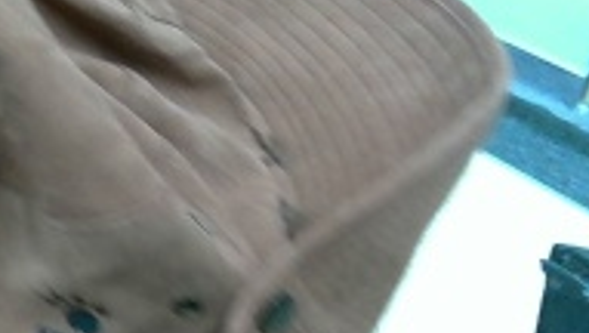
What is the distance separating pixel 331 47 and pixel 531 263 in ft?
0.92

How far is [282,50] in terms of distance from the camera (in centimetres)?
32.5

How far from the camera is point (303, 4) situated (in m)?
0.33

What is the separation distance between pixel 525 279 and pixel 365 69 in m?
0.27

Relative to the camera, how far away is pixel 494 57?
30.3cm

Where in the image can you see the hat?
[35, 152]

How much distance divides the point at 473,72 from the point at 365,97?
45 millimetres

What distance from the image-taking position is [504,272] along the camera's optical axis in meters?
0.52

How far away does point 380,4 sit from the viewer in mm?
328

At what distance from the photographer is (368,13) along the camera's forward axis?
1.074 ft

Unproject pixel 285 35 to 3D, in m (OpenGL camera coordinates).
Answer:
(-0.006, 0.061, -0.328)

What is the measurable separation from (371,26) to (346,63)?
2.1cm

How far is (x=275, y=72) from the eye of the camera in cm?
32.2

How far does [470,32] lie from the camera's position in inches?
12.27

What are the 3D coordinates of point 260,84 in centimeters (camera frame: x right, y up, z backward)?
(-1.7, 3.8, -31.9)
